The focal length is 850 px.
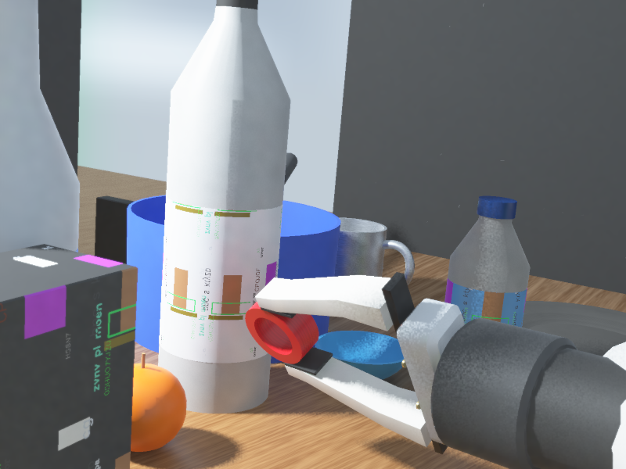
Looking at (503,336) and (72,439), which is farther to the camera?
(503,336)

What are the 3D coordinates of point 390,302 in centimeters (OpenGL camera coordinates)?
(4.2, -3.7, -46.1)

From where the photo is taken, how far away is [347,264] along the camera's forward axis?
912 millimetres

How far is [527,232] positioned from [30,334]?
0.884 m

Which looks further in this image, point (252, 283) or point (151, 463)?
point (252, 283)

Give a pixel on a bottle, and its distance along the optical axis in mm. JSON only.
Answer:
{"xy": [222, 212], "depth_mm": 600}

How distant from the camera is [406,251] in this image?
92.0 centimetres

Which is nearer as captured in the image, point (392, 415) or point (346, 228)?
point (392, 415)

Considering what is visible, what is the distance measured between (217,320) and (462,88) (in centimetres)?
65.8

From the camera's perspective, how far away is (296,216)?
882mm

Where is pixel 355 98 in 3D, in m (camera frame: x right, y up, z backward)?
(0.062, 0.198, -1.236)

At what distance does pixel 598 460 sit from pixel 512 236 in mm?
289

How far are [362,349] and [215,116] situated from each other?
28.1 cm

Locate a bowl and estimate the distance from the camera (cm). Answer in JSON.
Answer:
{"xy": [364, 351], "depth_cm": 76.4}

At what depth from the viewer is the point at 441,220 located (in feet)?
3.929

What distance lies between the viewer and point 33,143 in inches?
17.32

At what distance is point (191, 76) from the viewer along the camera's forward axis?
0.598 metres

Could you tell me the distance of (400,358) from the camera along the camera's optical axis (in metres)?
0.740

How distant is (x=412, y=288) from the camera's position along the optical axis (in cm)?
103.1
